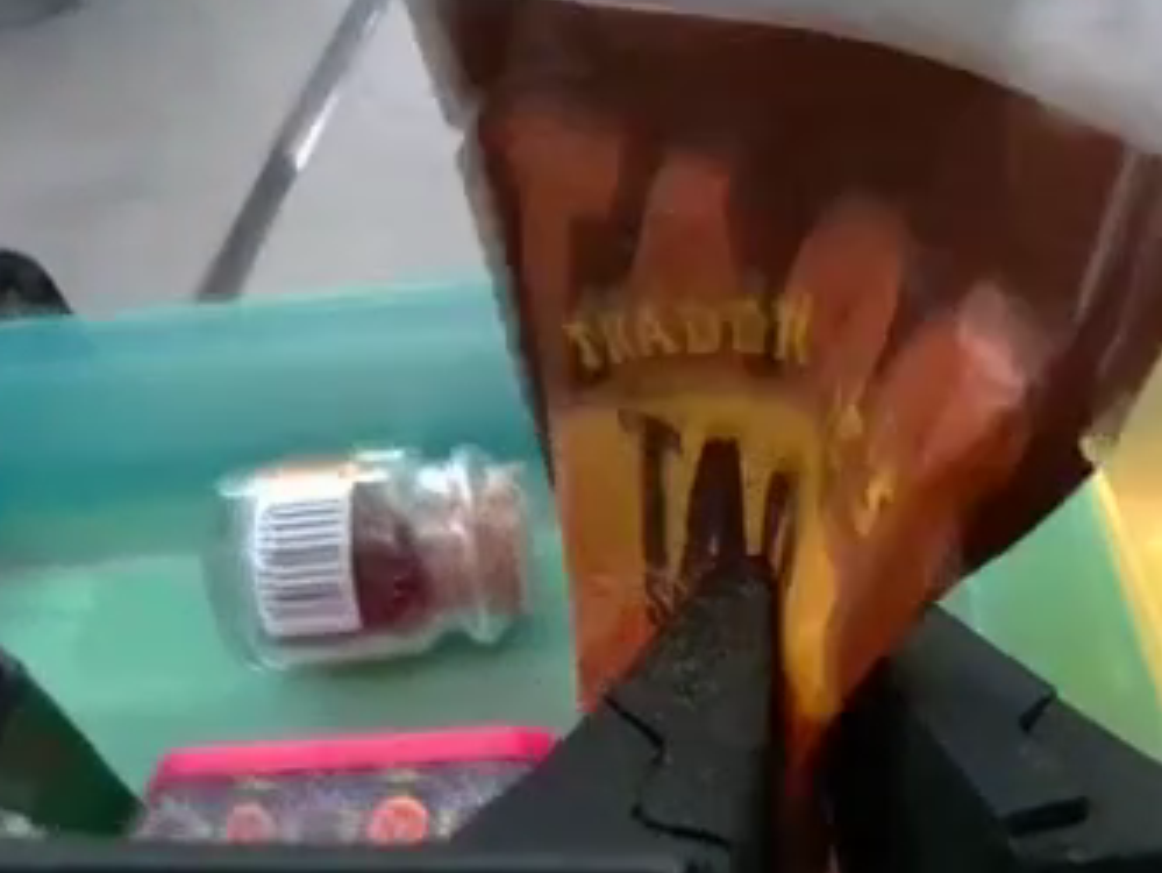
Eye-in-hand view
Seen from the camera, is the motion left or right when the hand shifts sideways from where the snack packet seen at (x=776, y=319) is to where the flat pink packet seen at (x=343, y=787) is?

left

After a horizontal flip of the picture, would the snack packet seen at (x=776, y=319) sit further to the right or left than the flat pink packet seen at (x=343, y=787)?

left

If a second camera were placed far out along the first camera's view direction, facing back at it, which object would it see as more distant, the snack packet seen at (x=776, y=319) or the flat pink packet seen at (x=343, y=787)?

the snack packet

